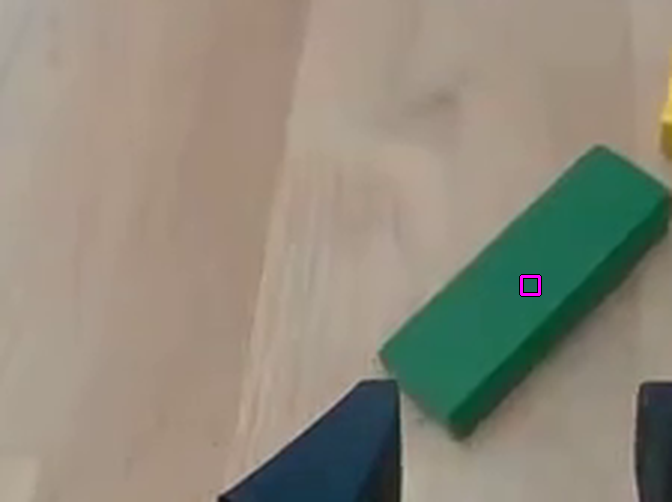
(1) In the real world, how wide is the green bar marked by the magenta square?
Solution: 2.7 cm wide.
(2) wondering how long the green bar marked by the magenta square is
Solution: Looks like 7.6 cm.
